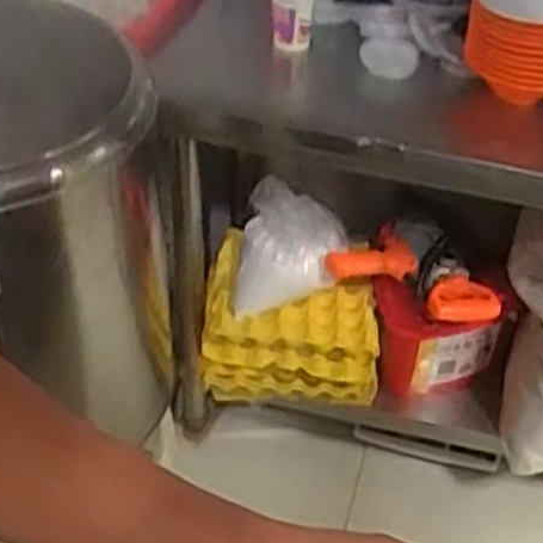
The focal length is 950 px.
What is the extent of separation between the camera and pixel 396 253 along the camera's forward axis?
1474 millimetres

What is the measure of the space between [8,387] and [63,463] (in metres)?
0.045

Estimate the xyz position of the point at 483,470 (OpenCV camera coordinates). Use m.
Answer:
(0.390, 0.366, 1.708)

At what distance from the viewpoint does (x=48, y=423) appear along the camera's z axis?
43.3 centimetres

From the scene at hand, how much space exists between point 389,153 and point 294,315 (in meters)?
0.409

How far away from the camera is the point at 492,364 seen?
1577mm

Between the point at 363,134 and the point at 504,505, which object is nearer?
the point at 363,134

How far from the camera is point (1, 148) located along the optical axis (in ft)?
4.075

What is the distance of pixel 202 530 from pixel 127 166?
763 millimetres

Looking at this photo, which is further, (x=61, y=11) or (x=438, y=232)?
(x=438, y=232)

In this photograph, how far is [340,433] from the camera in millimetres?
1754

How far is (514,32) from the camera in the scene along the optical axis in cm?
113.8

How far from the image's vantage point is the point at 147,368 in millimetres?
1400

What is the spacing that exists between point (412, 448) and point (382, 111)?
73.2cm

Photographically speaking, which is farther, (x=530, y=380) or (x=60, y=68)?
(x=530, y=380)

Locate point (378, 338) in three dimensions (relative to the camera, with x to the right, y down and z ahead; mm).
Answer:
(173, 107, 1518)

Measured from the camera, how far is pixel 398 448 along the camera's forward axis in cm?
173.6

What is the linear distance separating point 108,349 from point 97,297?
9.5 cm

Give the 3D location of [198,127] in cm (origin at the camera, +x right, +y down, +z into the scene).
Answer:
(-9.6, -19.1, 128.0)

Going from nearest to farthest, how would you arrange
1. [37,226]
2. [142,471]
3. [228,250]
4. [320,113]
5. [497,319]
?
1. [142,471]
2. [37,226]
3. [320,113]
4. [497,319]
5. [228,250]

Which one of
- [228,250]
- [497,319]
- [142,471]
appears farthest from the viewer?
[228,250]

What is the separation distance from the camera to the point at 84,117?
1069 mm

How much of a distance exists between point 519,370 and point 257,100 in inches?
23.75
